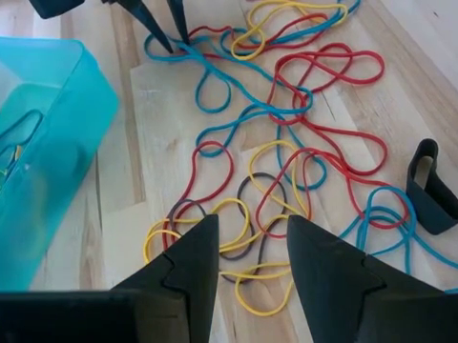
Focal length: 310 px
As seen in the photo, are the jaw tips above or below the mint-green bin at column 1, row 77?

below

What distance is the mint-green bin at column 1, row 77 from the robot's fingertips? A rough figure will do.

40 cm

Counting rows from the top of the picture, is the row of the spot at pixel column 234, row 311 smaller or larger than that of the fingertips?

larger

